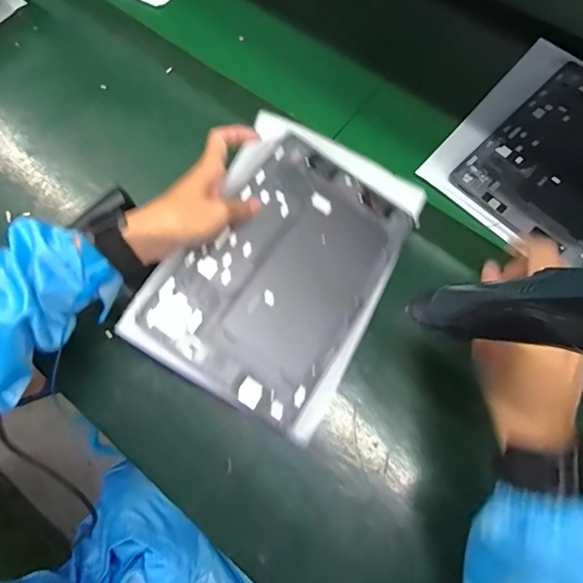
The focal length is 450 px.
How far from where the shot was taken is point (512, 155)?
20.34 inches

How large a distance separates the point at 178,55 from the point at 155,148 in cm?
13.8

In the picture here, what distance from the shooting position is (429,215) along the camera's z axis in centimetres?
49.1

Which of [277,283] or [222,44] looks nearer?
[277,283]

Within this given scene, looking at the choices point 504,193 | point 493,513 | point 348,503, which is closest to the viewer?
point 493,513

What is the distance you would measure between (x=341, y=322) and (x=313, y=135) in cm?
20.8

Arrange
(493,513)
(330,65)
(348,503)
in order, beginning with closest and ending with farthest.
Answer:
1. (493,513)
2. (348,503)
3. (330,65)

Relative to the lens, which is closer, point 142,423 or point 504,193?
point 142,423

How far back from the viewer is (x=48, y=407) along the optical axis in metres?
1.171

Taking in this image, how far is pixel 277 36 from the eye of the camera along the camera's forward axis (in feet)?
1.862

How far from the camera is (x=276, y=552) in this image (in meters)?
0.402

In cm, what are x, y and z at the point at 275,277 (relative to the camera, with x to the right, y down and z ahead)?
(-1.6, -1.4, 43.1)

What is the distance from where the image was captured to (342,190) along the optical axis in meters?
0.470

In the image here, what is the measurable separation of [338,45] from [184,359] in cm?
45.1

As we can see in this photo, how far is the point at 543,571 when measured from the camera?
279 mm

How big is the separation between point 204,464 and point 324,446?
0.109 metres

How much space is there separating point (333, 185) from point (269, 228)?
0.087 m

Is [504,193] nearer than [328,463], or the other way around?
[328,463]

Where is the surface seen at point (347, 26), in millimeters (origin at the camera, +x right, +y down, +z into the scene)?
(75, -358, 574)

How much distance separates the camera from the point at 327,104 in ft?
1.781

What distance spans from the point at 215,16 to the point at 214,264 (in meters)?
0.394

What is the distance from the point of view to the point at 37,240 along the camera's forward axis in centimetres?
33.8

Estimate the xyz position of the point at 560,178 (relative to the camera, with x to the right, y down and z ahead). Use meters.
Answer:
(0.306, -0.130, 0.510)
